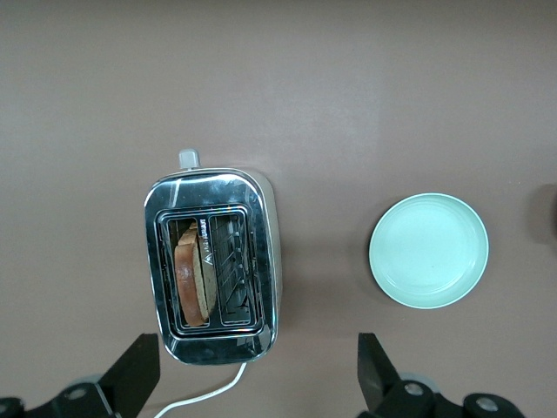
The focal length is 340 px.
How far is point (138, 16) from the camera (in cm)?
55.6
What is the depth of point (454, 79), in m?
0.549
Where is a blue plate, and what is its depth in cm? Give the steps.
Position in the image: (430, 244)
Edges: (369, 251), (487, 251)
Size in the image = 487 - 369 = 118 px
Real size ≈ 19.8 cm
Depth = focal length · real size / size in the image = 340 · 19.8 / 118 = 57.1 cm
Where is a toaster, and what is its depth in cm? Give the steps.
Position in the image: (211, 225)
Edges: (206, 168), (223, 363)
Size in the image = √((223 - 206)² + (363 - 168)²) = 196 px
Real size ≈ 24.7 cm
Depth = focal length · real size / size in the image = 340 · 24.7 / 196 = 42.8 cm
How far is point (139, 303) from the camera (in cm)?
61.8
